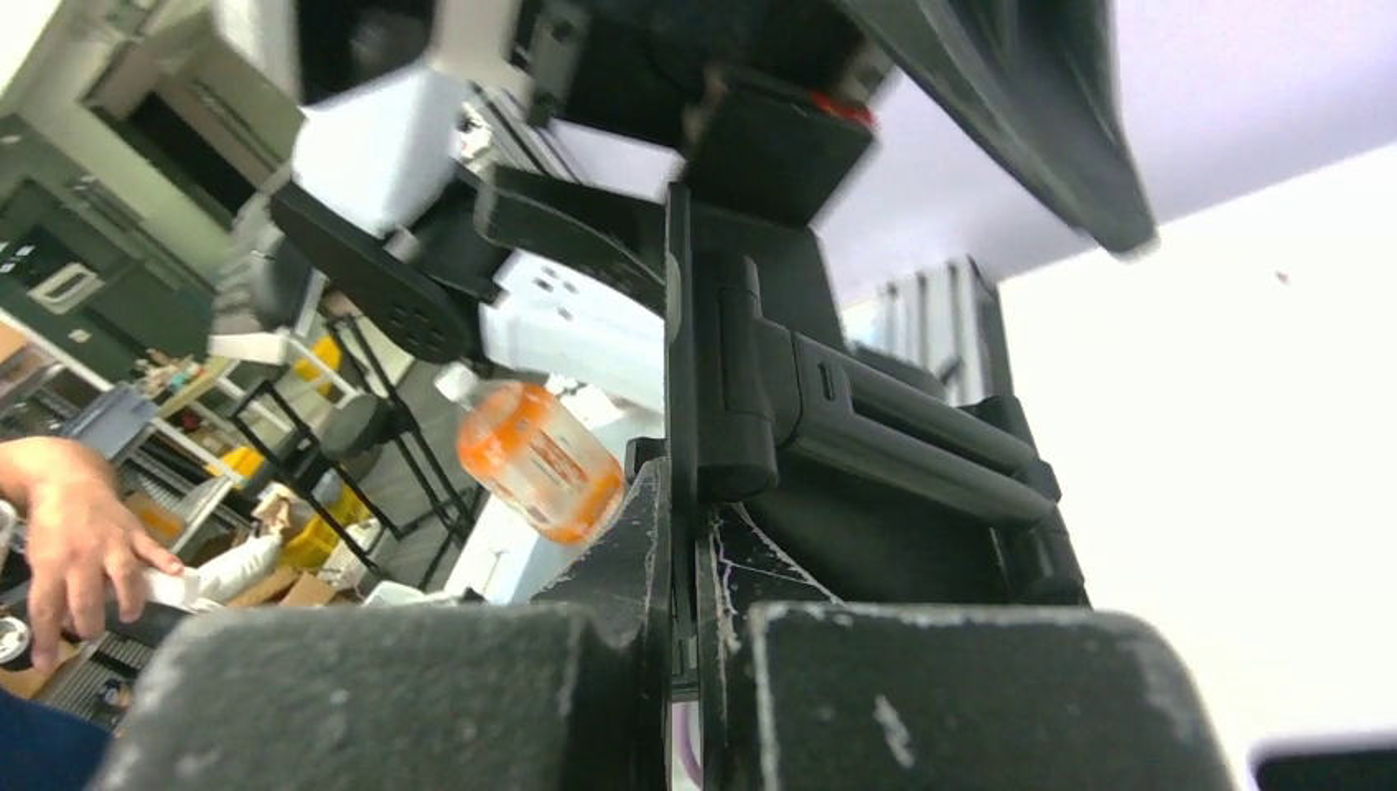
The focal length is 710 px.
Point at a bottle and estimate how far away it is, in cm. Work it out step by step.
Pixel: (531, 454)
Edges: (486, 487), (566, 407)
Span in pixels = sqrt((566 - 486)^2 + (487 - 407)^2) = 113 px
Physical span: about 10.1 cm
Distance from the camera = focal length * physical span / span in pixels = 710 * 10.1 / 113 = 63.5 cm
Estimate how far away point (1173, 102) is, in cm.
53.2
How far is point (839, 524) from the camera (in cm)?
14.3
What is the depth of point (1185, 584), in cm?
36.2
